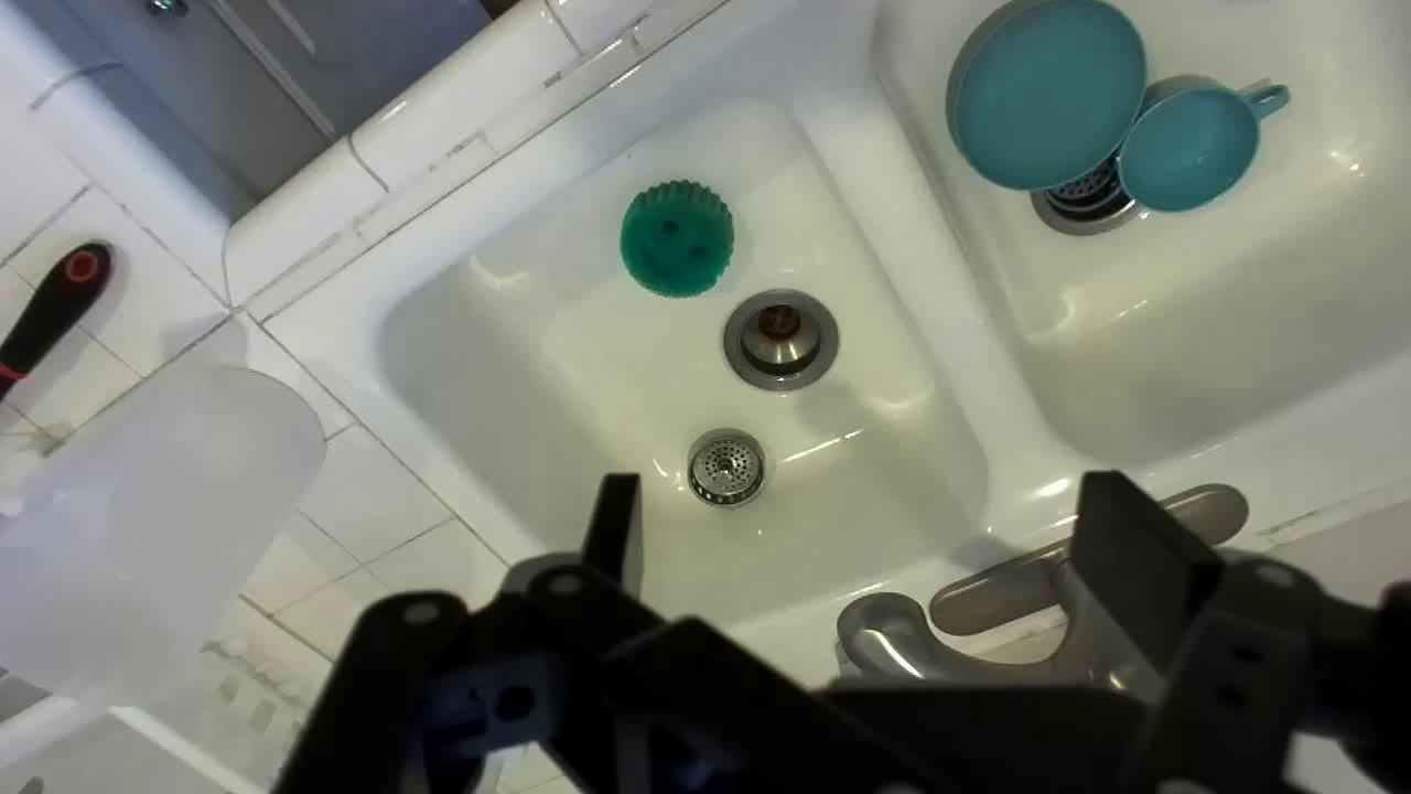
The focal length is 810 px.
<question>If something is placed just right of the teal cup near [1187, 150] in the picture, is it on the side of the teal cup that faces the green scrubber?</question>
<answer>No.</answer>
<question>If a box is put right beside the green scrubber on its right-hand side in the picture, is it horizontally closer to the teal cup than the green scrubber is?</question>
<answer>Yes.</answer>
